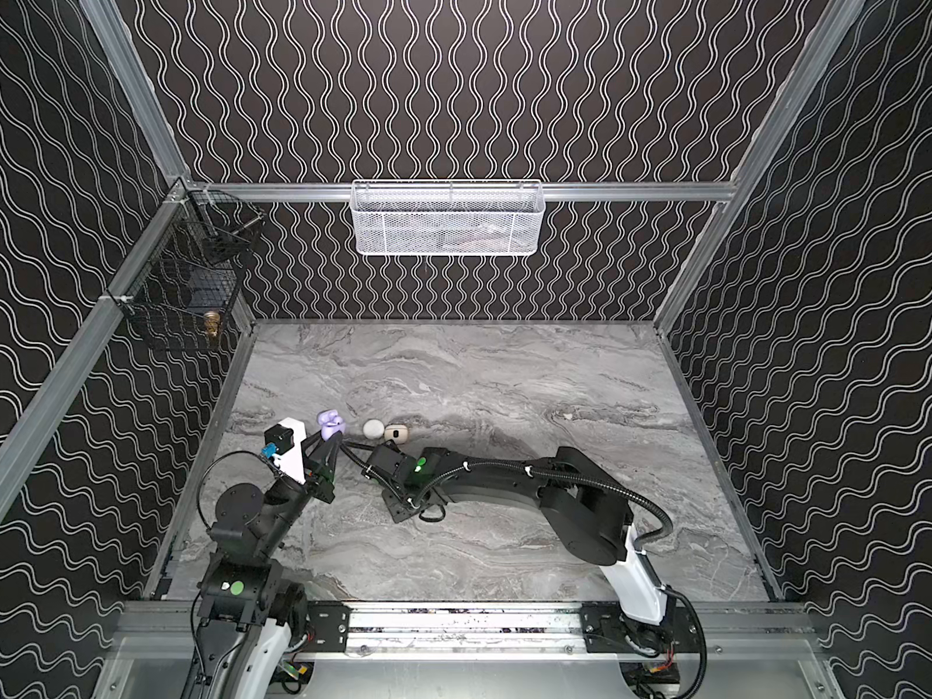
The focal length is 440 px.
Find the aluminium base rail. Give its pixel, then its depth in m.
(146, 628), 0.777 m
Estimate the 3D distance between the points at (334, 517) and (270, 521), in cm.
34.5
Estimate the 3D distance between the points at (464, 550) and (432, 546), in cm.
6.3
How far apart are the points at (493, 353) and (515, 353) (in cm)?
5.7
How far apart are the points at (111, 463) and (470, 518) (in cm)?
66.1
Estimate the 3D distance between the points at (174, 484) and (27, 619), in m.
0.355
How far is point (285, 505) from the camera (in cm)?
60.8
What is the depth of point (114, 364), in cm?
74.8
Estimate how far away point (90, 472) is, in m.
0.696
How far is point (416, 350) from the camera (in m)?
1.170
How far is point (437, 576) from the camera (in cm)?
82.2
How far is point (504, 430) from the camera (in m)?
1.015
